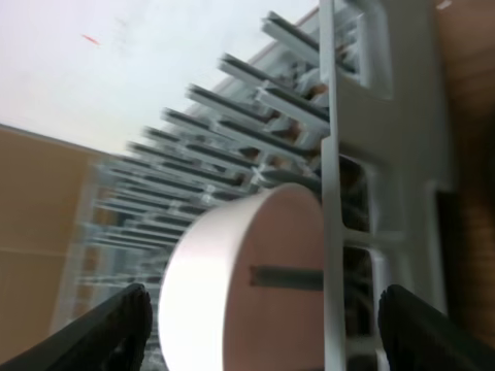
How much space is there between your fingertips and the cup at (x=238, y=278)? Report lengths in centimetres. Reply in plain English.
It measures 3.7 centimetres.
What is the full left/right, up/down, forward/back move of the jaws toward the rack wall bar at (x=331, y=155)? Report lengths in centimetres. Reply in plain English.
Go 2.9 centimetres right, 2.5 centimetres up and 5.3 centimetres forward.
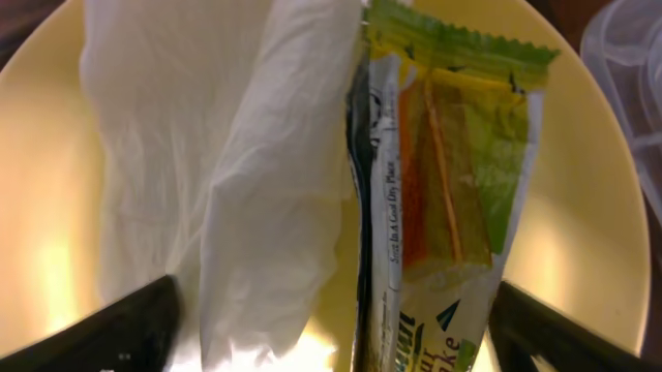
How much space is there between your fingertips and the plate at (x=579, y=208)? Report lengths in centimetres. Reply in plain English.
It measures 8.3 centimetres.
